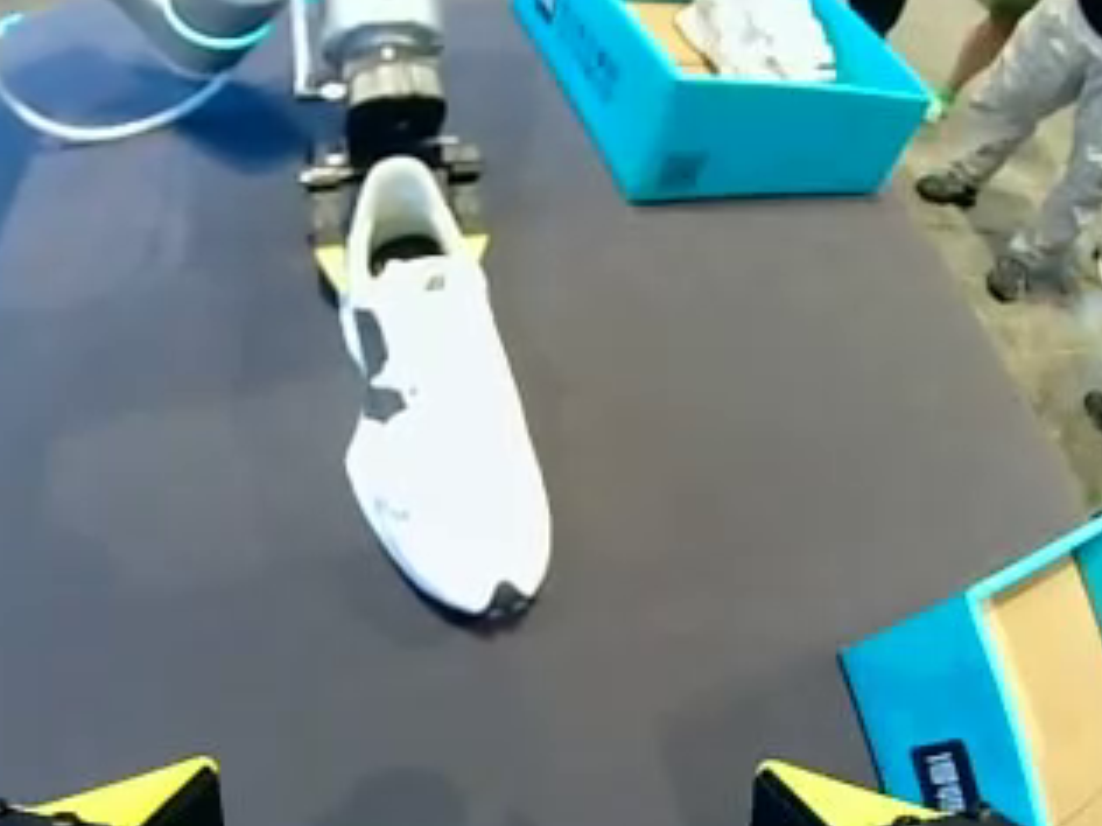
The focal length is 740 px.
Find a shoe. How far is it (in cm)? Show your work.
Position in the image: (439, 460)
Edges: (362, 412), (510, 369)
Apparent size = sqrt((510 - 362)^2 + (412 - 369)^2) = 154 px
Real size ≈ 9.2 cm
Depth = focal length * real size / apparent size = 740 * 9.2 / 154 = 44.2 cm
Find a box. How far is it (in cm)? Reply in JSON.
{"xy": [680, 134], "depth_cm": 52.8}
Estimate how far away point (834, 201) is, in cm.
63.7
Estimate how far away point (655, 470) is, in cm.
49.9
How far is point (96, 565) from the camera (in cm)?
43.3
